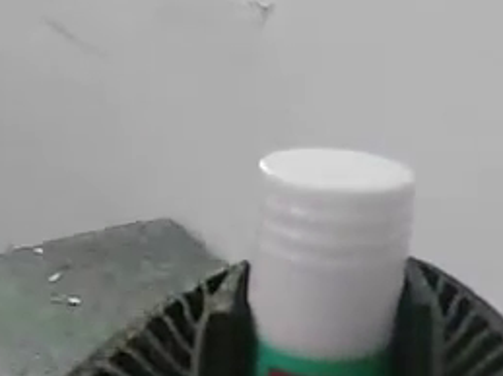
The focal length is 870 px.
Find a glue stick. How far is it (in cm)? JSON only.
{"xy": [329, 254], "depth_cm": 11.3}
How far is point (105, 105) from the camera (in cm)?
74.0
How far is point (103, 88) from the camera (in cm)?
73.9
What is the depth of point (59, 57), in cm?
78.3
